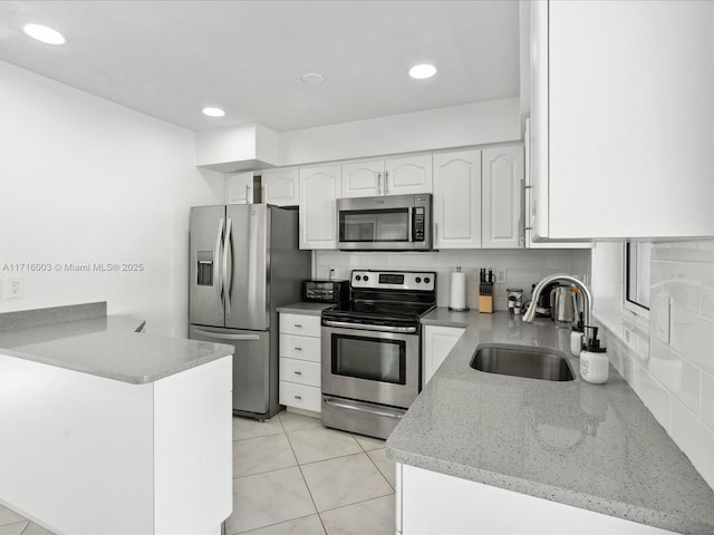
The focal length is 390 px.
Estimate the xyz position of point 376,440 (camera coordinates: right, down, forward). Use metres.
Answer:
(0.14, 1.23, 2.76)

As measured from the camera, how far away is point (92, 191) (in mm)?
2578

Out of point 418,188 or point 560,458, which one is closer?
point 560,458

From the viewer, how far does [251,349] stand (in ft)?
10.1

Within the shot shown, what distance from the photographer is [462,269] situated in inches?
125

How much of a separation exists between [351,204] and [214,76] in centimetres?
129

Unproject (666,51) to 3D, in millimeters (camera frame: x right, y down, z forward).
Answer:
(529, -369, 668)

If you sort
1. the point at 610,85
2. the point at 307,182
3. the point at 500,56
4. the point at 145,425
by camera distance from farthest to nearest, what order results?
the point at 307,182 > the point at 500,56 > the point at 145,425 > the point at 610,85

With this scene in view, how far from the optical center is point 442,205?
2930 millimetres

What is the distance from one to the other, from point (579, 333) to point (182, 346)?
5.51 ft

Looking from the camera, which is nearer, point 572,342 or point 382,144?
point 572,342

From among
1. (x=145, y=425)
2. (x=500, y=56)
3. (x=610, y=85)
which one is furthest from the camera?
(x=500, y=56)

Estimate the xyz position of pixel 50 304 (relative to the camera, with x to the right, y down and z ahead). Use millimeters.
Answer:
(-1839, 224, 2350)

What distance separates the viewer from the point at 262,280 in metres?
3.03

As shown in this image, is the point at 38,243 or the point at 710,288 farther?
the point at 38,243

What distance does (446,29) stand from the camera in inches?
72.7

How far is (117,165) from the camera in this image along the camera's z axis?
9.00ft

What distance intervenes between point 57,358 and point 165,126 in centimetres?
219

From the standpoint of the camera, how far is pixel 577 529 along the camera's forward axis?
0.72 m

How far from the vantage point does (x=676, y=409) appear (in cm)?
85

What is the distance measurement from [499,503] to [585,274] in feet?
5.96

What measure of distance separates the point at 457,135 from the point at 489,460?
2.45 metres

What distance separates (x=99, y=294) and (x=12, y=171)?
0.88 meters
